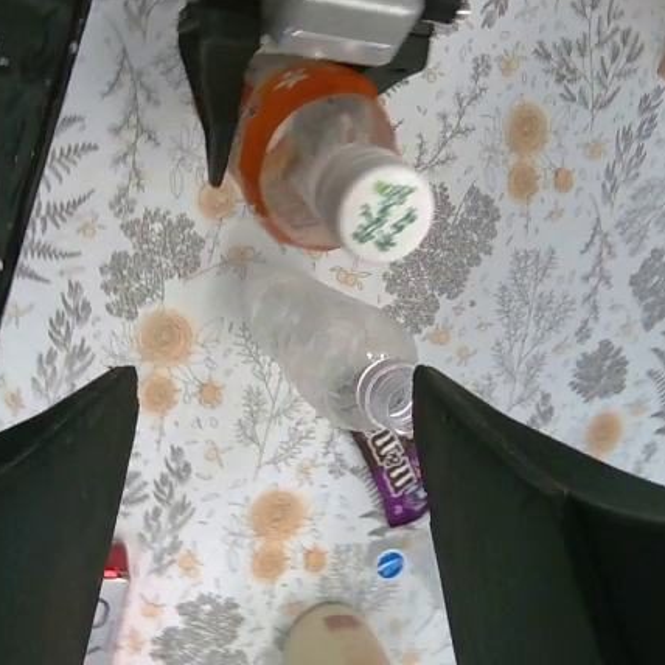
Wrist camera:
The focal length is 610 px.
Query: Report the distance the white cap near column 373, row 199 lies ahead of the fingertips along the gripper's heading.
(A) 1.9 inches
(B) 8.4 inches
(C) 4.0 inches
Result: (A)
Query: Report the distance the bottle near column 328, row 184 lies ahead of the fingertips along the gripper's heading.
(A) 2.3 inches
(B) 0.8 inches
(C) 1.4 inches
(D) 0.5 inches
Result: (A)
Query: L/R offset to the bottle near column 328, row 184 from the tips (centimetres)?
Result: 1.6 centimetres right
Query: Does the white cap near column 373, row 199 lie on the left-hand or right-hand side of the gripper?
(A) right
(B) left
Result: (A)
